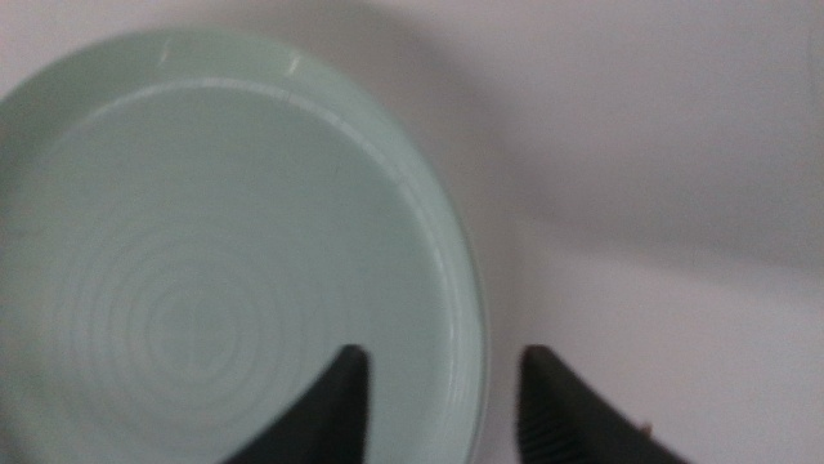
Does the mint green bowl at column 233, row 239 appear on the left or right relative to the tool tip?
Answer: left
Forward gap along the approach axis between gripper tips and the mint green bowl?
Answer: approximately 6.5 cm
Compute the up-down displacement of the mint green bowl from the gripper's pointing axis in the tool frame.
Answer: 0.9 cm up
